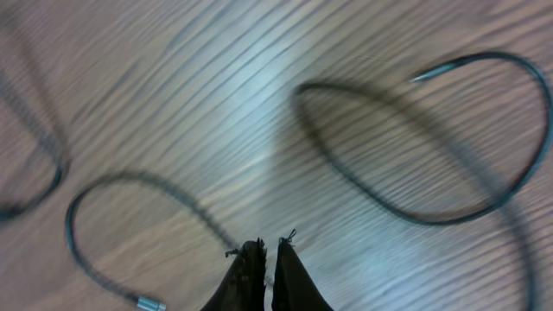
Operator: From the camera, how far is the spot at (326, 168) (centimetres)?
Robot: The camera is 23.6 centimetres from the spot at (326, 168).
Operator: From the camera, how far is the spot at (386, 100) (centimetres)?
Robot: The camera is 22.0 centimetres from the spot at (386, 100).
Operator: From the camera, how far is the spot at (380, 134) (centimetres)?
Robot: The camera is 22.6 centimetres from the spot at (380, 134).
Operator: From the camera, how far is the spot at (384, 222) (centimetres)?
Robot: The camera is 24.3 centimetres from the spot at (384, 222).
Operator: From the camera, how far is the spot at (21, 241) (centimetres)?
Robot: The camera is 27.3 centimetres from the spot at (21, 241).
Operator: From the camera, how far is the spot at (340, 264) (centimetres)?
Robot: The camera is 25.6 centimetres from the spot at (340, 264).
